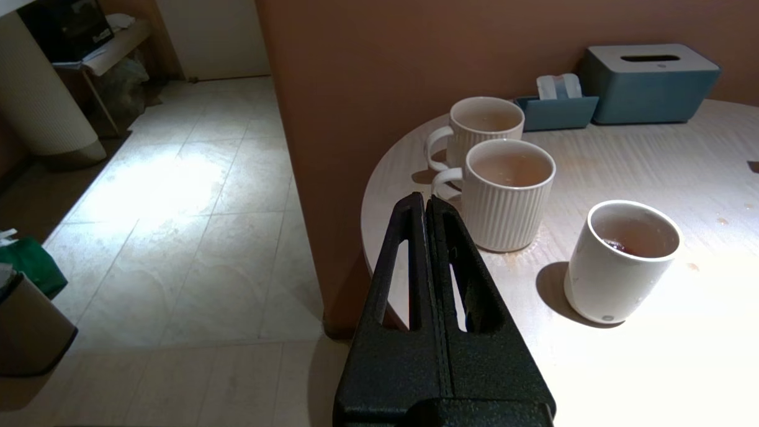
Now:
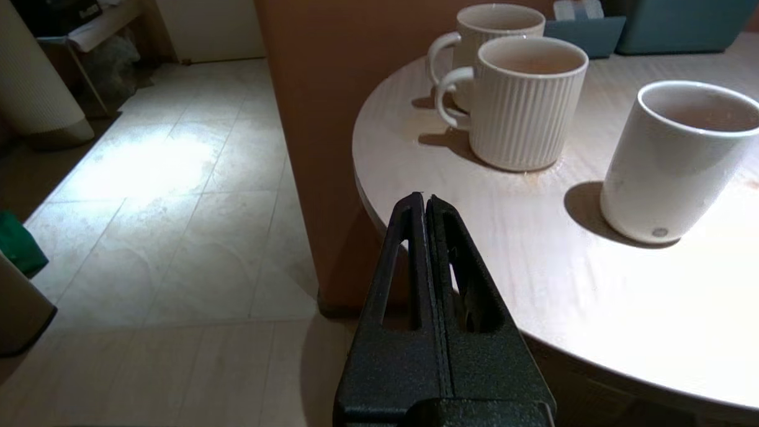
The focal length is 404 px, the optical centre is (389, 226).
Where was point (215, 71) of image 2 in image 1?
[220, 89]
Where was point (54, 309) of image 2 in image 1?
[75, 330]
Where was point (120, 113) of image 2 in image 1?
[130, 132]
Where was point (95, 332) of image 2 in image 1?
[114, 352]
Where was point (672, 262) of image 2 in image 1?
[617, 340]
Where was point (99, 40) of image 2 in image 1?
[111, 64]
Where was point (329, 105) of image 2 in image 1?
[336, 157]
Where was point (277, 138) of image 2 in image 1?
[282, 159]
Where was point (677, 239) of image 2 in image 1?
[622, 321]
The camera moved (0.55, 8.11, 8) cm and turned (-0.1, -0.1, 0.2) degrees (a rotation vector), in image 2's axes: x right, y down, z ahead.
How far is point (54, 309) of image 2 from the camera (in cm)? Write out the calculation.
In image 1: (75, 330)
Lens distortion: small
Corrected for the turn = (75, 330) rotated by (0.1, 0.1, -0.2) degrees = (77, 330)
Parallax in x = 77 - 54 = 23 px
Pixels from centre = 77 - 389 = -312 px
Depth = (focal length * move right - pixels from centre * move ahead) / parallax = (404 * 0.55 - (-312) * 8) / 23 = (222.2 - (-2496)) / 23 = 2718.2 / 23 = 118.2 cm
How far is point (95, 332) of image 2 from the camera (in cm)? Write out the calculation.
In image 1: (114, 352)
Lens distortion: small
Corrected for the turn = (114, 352) rotated by (0.1, 0.1, -0.2) degrees = (116, 352)
Parallax in x = 116 - 95 = 21 px
Pixels from centre = 116 - 389 = -273 px
Depth = (focal length * move right - pixels from centre * move ahead) / parallax = (404 * 0.55 - (-273) * 8) / 21 = (222.2 - (-2184)) / 21 = 2406.2 / 21 = 114.6 cm
